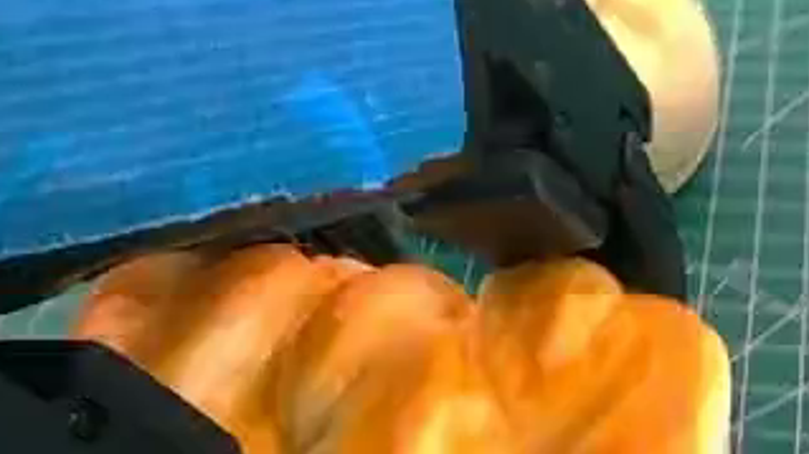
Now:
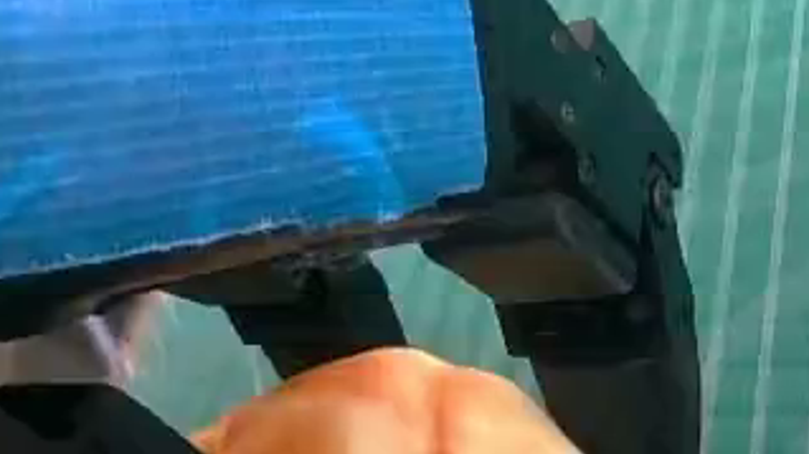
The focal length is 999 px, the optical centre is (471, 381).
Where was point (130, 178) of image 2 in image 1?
on the gripper
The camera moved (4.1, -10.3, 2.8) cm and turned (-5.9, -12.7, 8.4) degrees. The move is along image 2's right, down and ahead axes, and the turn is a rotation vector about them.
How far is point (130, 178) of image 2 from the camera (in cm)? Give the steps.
Same point in image 1: it moves with the camera, so can't triangulate
Estimated depth ~ 6.2 cm
